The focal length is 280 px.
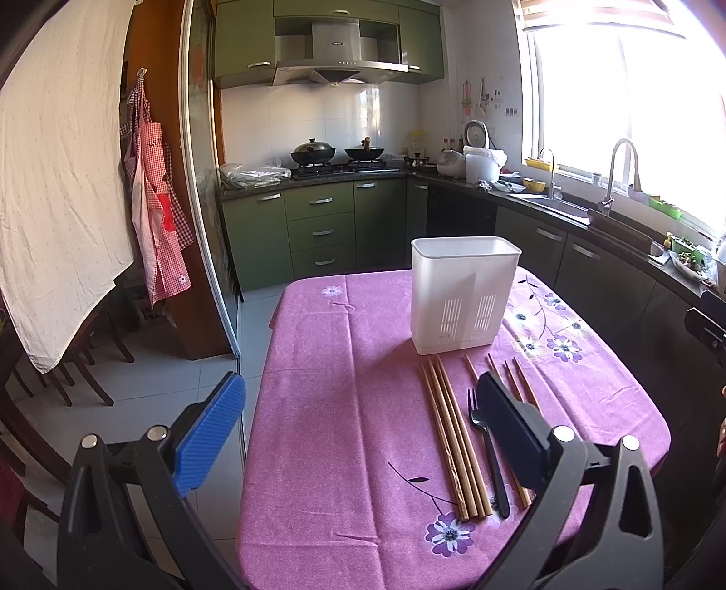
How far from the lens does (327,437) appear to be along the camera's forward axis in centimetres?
28.7

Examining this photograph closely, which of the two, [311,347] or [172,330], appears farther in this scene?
[172,330]

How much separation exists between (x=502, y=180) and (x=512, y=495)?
1479 millimetres

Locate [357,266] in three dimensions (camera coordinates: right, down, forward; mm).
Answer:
(-16, -238, 2101)

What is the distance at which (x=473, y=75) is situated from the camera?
57.82 inches

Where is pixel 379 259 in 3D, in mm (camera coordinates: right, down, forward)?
(151, -294, 2130)

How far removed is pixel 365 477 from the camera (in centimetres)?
24.2

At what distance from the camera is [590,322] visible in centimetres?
77.5

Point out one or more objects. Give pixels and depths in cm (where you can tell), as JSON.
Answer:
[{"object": "black plastic fork", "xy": [495, 473], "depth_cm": 22.6}, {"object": "grey tiled floor", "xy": [149, 376], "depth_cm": 124.3}, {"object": "stove", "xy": [340, 168], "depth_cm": 188.1}, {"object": "hanging white sheet", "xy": [59, 159]}, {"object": "white slotted utensil holder", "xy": [463, 295], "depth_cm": 34.2}, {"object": "purple flowered tablecloth", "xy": [345, 408], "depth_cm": 32.3}]

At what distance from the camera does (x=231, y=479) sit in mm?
814

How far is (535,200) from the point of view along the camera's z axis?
44.99 inches

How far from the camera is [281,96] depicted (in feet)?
5.64

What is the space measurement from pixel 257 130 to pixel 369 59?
3.745 feet

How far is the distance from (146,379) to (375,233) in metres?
1.83

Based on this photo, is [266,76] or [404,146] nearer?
[266,76]

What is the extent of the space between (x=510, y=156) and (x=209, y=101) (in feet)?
6.70

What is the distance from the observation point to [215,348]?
4.545 ft
